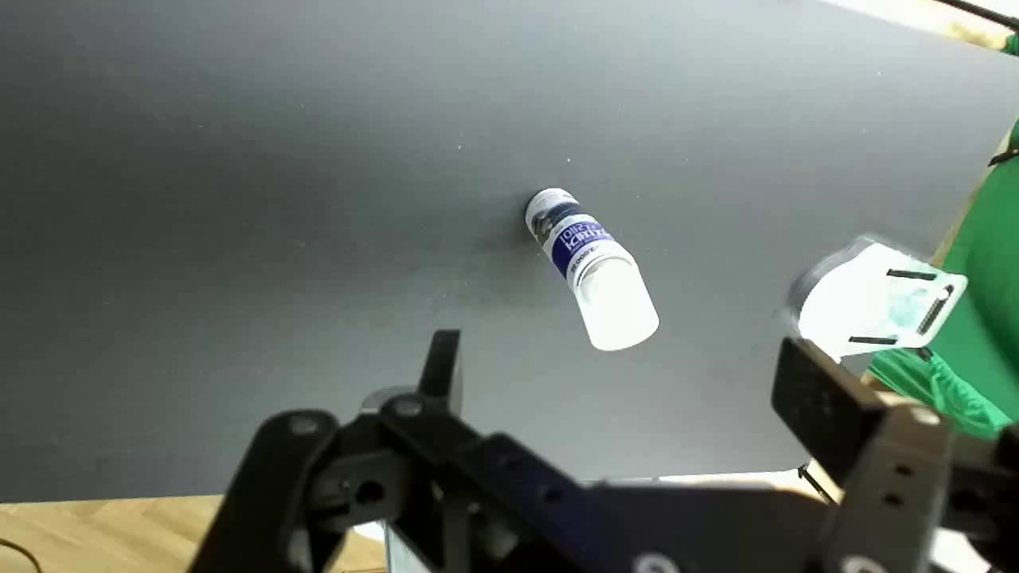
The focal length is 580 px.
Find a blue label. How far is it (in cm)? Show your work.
Position in the image: (582, 233)
Endpoints: (553, 262), (600, 225)
Size in the image = √((600 - 553)² + (262 - 225)²) = 60 px
Actual size ≈ 5.8 cm
Distance = focal length · actual size / size in the image = 580 · 5.8 / 60 = 56.1 cm
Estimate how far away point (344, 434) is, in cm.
11.3
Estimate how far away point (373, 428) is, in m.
0.11
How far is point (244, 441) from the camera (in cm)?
70.9
